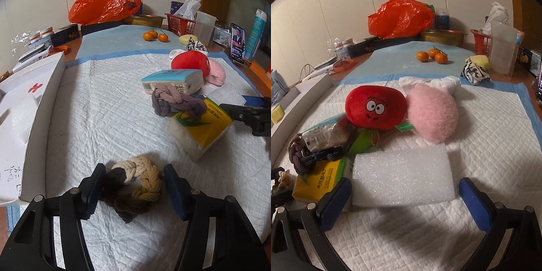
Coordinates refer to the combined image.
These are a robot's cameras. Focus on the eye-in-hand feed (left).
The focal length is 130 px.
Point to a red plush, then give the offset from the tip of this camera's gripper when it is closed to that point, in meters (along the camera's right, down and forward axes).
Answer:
(190,62), offset (0.080, -0.140, 0.021)

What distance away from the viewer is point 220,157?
13.1cm

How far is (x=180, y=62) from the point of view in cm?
16.1

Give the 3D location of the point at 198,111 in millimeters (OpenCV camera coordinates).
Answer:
(65, -25, 120)

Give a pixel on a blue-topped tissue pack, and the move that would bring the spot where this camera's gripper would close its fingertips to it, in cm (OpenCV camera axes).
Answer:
(173, 81), offset (4.3, -9.4, -0.3)

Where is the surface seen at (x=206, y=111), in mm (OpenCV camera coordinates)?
(81, -27, 128)

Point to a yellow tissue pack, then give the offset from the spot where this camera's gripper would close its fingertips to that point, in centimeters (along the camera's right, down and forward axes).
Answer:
[200,129], offset (6.7, -4.2, -1.3)

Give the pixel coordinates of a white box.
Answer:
[10,133]

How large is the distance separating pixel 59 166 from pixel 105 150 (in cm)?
5.7

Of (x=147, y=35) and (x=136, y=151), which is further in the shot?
(x=147, y=35)

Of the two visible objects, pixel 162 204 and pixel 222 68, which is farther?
pixel 222 68

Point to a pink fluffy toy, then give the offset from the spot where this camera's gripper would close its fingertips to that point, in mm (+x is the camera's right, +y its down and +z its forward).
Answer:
(217,73), offset (150, -149, 48)

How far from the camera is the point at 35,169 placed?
0.097m

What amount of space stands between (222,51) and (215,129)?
15.67 inches

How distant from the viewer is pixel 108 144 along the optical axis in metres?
0.139

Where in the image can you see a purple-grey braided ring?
[175,102]

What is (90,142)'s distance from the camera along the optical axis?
139mm

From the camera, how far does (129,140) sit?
14.2 centimetres

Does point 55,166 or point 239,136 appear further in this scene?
point 239,136

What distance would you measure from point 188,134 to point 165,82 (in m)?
0.066

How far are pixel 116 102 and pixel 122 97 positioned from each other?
0.011m

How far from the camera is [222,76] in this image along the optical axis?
181 mm

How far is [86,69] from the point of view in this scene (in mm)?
225
